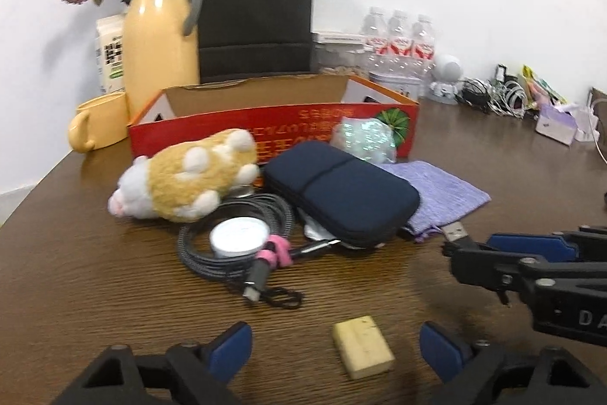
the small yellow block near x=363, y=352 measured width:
2.4 cm.
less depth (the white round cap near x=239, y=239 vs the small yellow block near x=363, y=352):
The small yellow block.
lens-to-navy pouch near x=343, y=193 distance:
23.3 cm.
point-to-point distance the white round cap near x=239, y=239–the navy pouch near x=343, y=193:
8.1 cm.
